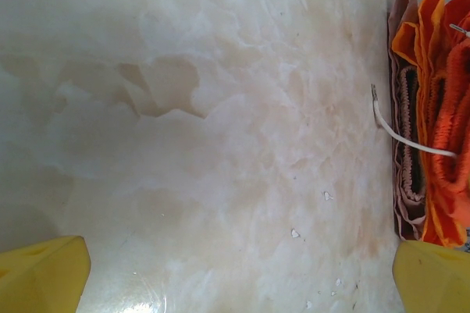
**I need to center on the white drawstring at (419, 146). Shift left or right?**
right

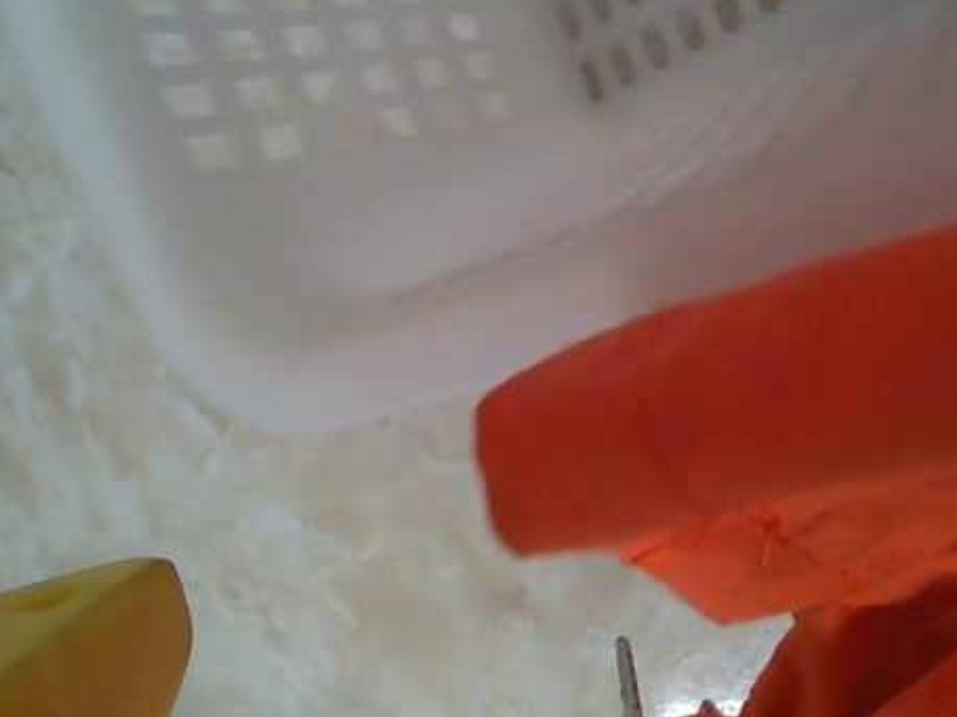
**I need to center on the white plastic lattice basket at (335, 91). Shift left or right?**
left

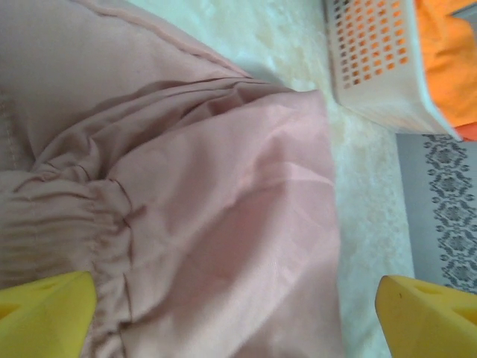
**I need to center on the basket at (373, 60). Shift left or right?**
right

